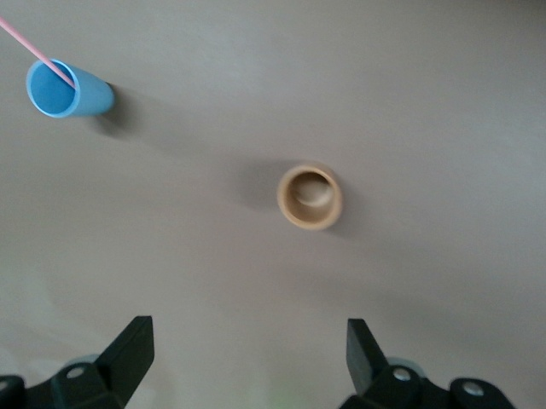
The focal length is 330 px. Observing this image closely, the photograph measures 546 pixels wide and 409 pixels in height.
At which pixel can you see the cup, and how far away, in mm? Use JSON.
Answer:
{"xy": [66, 90], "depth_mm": 528}

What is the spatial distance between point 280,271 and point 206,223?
15.6 centimetres

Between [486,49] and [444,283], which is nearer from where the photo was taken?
[486,49]

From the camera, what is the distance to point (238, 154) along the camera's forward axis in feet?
1.818

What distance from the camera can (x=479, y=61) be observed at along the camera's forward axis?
480mm

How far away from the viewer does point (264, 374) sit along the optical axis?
2.105ft

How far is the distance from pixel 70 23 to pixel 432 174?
2.102 feet

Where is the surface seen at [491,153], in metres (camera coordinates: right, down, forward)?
(0.334, -0.080, 0.505)

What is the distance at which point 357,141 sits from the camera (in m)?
0.526

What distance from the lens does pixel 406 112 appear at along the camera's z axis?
1.665 feet

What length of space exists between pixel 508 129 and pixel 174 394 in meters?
0.778

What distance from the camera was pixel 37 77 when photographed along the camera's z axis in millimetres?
475

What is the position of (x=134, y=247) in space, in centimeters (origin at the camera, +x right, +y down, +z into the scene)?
(-26.3, 7.8, 61.6)

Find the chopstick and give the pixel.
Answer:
[35,48]

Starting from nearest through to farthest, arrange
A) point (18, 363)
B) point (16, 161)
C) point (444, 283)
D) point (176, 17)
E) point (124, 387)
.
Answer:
point (124, 387)
point (176, 17)
point (444, 283)
point (16, 161)
point (18, 363)

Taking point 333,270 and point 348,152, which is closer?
point 348,152

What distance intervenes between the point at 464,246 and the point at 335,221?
0.215 meters

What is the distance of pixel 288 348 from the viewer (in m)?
0.623

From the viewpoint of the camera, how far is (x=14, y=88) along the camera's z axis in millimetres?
578
